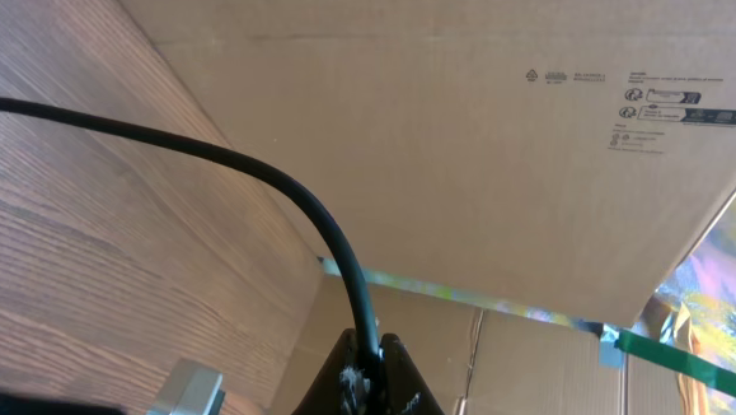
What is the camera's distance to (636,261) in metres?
0.643

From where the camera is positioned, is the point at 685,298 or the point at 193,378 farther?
the point at 685,298

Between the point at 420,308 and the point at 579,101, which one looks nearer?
the point at 579,101

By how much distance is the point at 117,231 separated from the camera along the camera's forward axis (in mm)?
581

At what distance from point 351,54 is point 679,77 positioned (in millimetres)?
341

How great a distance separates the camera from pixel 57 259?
51.2cm

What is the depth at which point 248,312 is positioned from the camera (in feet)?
2.885

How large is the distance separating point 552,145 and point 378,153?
0.823 ft

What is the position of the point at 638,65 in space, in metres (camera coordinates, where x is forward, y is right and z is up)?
(0.388, 0.260, 0.136)

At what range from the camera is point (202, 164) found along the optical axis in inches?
27.86

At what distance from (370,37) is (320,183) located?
1.172ft

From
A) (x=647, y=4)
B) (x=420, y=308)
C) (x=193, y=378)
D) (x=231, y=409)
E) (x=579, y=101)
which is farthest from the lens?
(x=420, y=308)

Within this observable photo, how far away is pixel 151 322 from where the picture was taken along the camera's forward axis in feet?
2.143

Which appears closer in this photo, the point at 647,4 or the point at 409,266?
the point at 647,4

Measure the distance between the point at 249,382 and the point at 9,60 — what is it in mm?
727

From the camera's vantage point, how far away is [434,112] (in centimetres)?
52.8

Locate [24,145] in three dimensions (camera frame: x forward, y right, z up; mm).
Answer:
(464, -383, 69)

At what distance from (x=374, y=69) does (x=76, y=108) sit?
0.369 meters

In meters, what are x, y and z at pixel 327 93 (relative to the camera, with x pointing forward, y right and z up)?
(0.566, -0.055, 0.156)

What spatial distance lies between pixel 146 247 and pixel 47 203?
0.514 feet

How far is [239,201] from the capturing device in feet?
2.653

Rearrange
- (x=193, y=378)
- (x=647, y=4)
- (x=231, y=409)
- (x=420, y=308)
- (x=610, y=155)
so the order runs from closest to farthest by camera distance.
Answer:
(x=193, y=378) < (x=647, y=4) < (x=610, y=155) < (x=231, y=409) < (x=420, y=308)

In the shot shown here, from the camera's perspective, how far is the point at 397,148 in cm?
61.4
